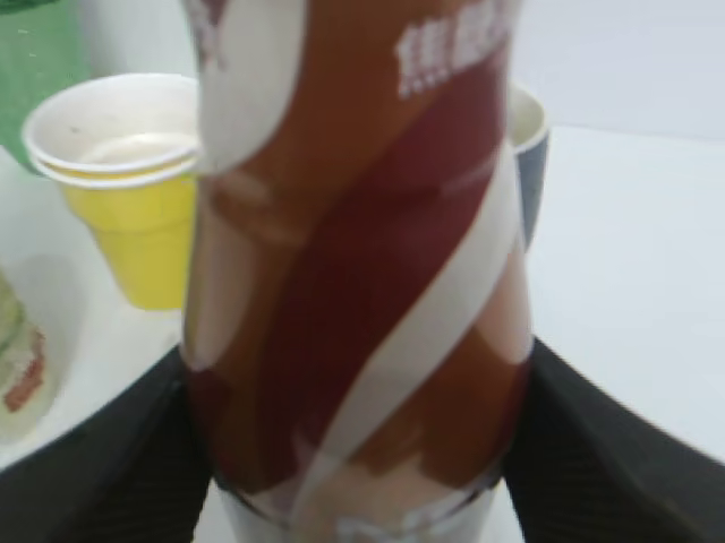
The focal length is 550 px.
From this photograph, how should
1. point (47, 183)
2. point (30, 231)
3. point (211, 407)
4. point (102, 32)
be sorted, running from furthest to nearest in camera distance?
point (102, 32) → point (47, 183) → point (30, 231) → point (211, 407)

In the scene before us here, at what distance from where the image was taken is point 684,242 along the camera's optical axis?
0.939ft

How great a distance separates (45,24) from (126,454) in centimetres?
28.6

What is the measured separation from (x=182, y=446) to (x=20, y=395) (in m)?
0.133

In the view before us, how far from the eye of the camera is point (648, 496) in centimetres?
6.2

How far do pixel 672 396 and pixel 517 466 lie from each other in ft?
0.492

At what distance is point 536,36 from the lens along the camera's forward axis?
34.2 centimetres

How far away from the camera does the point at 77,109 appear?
22.7 centimetres

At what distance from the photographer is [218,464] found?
0.286ft

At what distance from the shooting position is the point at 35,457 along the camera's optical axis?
7.3cm

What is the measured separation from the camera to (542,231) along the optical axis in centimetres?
29.1

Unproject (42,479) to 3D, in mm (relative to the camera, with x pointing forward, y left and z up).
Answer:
(68, 39, -28)

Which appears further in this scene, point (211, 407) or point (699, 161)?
point (699, 161)

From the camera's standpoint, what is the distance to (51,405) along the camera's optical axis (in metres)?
0.212

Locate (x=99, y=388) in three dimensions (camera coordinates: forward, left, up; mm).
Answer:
(218, 103, -54)

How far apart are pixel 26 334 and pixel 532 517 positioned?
175 mm

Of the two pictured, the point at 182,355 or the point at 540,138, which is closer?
the point at 182,355

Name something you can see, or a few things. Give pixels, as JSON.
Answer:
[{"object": "bottle", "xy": [363, 250]}]
